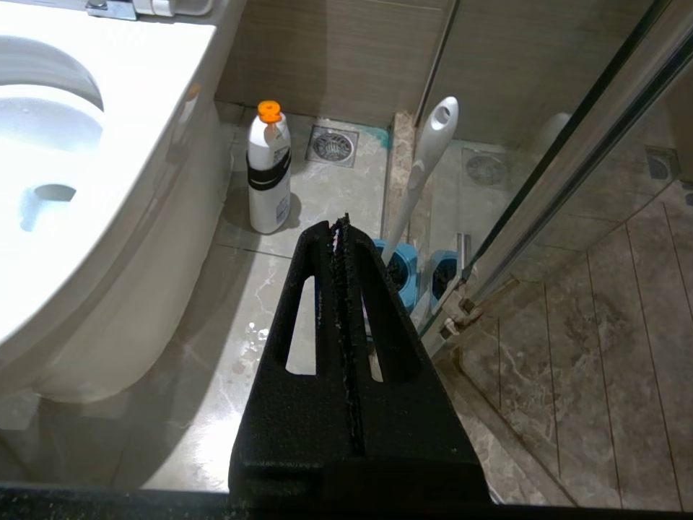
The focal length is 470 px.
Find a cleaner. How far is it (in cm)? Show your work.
Pixel: (268, 169)
Edges: (247, 167), (290, 167)
Apparent size = 290 - 247 = 43 px
Physical size ~ 6.9 cm
Distance from the camera = focal length * physical size / apparent size = 470 * 6.9 / 43 = 75.4 cm
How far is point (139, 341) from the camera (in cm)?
65.6
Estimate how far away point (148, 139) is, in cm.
43.4
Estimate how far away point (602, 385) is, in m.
0.708
